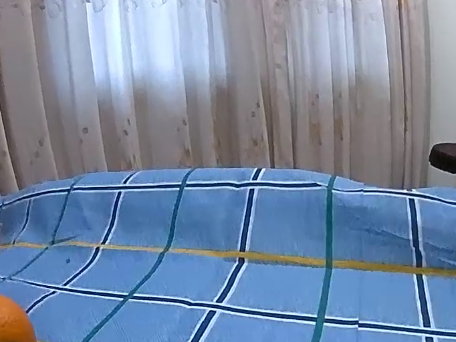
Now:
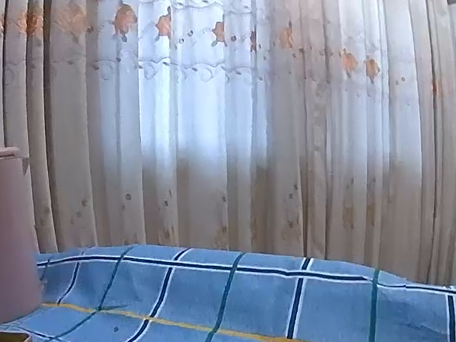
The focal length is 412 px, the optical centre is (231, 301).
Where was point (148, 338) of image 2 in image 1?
[99, 265]
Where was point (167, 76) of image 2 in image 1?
[116, 7]
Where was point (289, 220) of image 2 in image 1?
[253, 138]
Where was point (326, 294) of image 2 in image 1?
[279, 203]
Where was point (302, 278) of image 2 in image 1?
[253, 188]
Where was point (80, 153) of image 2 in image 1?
[32, 94]
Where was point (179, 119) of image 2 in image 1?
[132, 49]
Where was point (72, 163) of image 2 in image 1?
[25, 104]
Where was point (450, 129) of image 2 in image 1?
[418, 44]
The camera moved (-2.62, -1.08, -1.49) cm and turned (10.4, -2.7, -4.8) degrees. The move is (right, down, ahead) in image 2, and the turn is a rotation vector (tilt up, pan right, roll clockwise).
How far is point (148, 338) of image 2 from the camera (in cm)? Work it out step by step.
Match in image 1: (99, 265)
Lens distortion: too large to triangulate
Depth ≈ 40.7 cm
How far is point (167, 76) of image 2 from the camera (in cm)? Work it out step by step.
Match in image 1: (116, 7)
Lens distortion: too large to triangulate
Depth ≈ 110.7 cm
